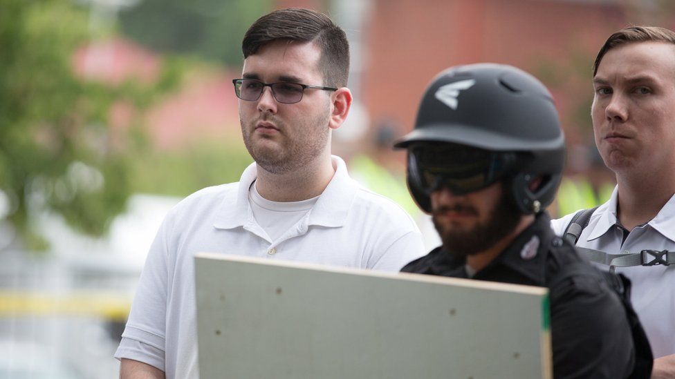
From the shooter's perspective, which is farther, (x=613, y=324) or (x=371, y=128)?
(x=371, y=128)

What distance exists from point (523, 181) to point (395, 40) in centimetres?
4376

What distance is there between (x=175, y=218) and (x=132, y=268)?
17918 mm

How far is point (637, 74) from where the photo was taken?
615 centimetres

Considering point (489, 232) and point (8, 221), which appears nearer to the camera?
point (489, 232)

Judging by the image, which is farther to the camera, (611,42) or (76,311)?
(76,311)

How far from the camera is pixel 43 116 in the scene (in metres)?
19.0

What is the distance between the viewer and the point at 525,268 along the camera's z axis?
462cm

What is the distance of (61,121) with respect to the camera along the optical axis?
64.7ft

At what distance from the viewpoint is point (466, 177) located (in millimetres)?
4605

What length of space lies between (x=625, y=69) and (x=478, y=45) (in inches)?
1536

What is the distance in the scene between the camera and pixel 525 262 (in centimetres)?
464

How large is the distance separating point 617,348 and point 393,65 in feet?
145

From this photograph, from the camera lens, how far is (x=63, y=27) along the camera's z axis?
19.0 m

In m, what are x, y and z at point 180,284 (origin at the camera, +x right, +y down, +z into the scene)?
(-0.55, 0.33, 6.84)

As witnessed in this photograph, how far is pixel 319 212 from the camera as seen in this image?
6820 millimetres

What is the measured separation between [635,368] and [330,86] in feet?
8.57

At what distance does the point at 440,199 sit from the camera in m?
4.68

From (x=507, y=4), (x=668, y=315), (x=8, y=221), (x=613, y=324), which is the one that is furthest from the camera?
(x=507, y=4)

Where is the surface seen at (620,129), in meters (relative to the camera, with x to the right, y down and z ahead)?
(0.90, -0.19, 6.22)

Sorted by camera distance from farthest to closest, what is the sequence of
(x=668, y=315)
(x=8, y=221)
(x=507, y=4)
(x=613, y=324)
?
(x=507, y=4) → (x=8, y=221) → (x=668, y=315) → (x=613, y=324)

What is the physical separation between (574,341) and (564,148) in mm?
685

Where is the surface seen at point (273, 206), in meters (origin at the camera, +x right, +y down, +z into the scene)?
(-0.23, 0.06, 6.98)
